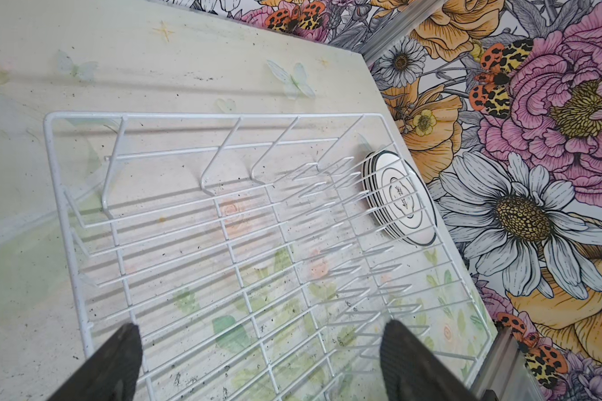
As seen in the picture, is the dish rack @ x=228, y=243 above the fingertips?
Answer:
Yes.
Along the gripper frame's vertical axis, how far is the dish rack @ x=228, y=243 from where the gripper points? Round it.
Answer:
You'd move 14cm down.
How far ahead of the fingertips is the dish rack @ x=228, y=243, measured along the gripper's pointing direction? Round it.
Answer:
I'd say 21cm.
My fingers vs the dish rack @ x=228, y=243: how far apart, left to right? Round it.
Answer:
4cm left, more or less.
